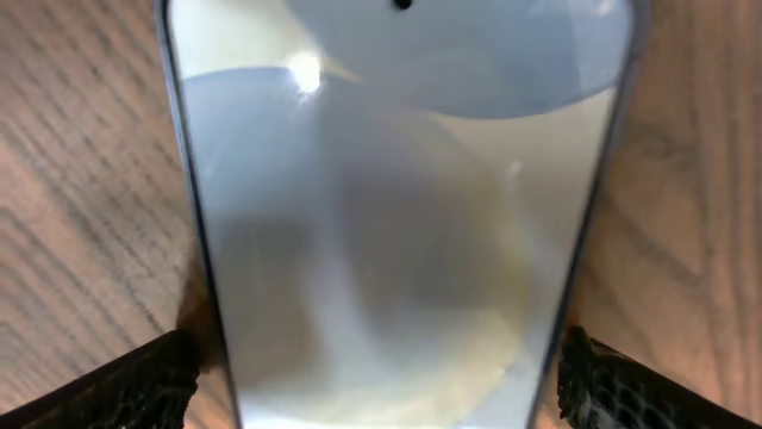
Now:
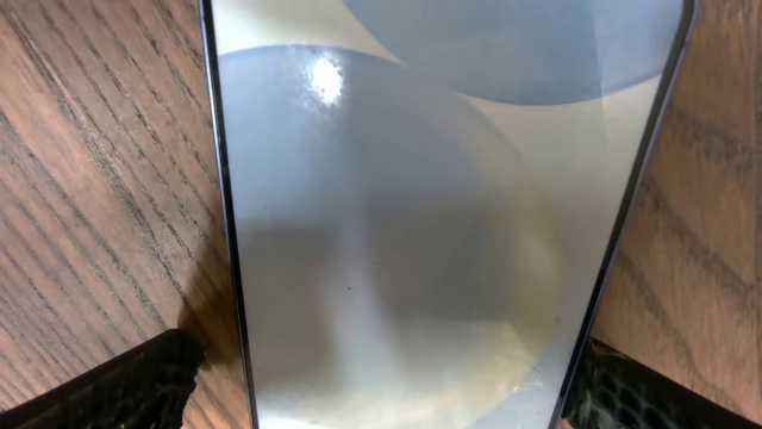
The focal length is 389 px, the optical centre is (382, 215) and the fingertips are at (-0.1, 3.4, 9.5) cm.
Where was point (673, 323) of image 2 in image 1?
[630, 317]
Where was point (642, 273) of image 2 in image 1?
[595, 272]
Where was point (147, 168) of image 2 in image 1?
[100, 193]
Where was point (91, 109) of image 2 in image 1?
[37, 137]
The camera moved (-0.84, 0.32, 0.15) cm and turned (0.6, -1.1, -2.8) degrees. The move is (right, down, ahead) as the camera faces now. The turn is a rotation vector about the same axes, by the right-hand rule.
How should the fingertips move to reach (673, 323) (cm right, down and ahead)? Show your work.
Same point in image 1: (630, 317)
Lens distortion: small
Corrected for the turn = (630, 317) rotated by (-0.6, 1.1, 2.8) degrees = (636, 335)
Shift in x = 636 - 673 = -37 px
Pixels from centre = 636 - 382 = 254 px
Depth = (focal length * move right - pixels from centre * move ahead) / shift = (389 * (-0.84) - 254 * 0.15) / (-37) = (-326.76 - 38.1) / (-37) = -364.86 / (-37) = 9.9 cm
Right of the camera = (x - centre x) * depth / focal length = (673 - 382) * 9.9 / 389 = 7.4 cm
Down from the camera = (y - centre y) * depth / focal length = (323 - 215) * 9.9 / 389 = 2.7 cm
Offset = (right, down, depth) - fingertips = (7.4, 2.7, 9.9) - (-0.1, 3.4, 9.5) = (7.5, -0.7, 0.4) cm
Between the fingers? no
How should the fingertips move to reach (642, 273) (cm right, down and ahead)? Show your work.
Same point in image 1: (595, 272)
Lens distortion: small
Corrected for the turn = (595, 272) rotated by (-0.6, 1.1, 2.8) degrees = (602, 287)
Shift in x = 602 - 642 = -40 px
Pixels from centre = 602 - 382 = 220 px
Depth = (focal length * move right - pixels from centre * move ahead) / shift = (389 * (-0.84) - 220 * 0.15) / (-40) = (-326.76 - 33) / (-40) = -359.76 / (-40) = 9.0 cm
Right of the camera = (x - centre x) * depth / focal length = (642 - 382) * 9.0 / 389 = 6.0 cm
Down from the camera = (y - centre y) * depth / focal length = (273 - 215) * 9.0 / 389 = 1.3 cm
Offset = (right, down, depth) - fingertips = (6.0, 1.3, 9.0) - (-0.1, 3.4, 9.5) = (6.1, -2.1, -0.5) cm
Between the fingers? no
